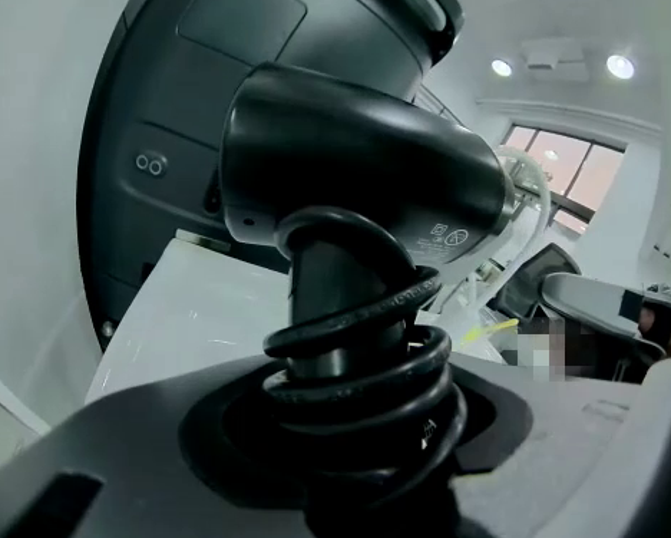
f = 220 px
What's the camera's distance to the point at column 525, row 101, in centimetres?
Roughly 327.2 cm.
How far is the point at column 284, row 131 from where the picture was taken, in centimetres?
Roughly 6.2 cm.
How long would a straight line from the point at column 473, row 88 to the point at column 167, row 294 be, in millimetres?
Roughly 7729 mm.
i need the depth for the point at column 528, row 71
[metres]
Roughly 2.557 m.
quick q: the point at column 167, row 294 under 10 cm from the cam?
Nope.
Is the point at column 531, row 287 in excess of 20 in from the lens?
Yep.
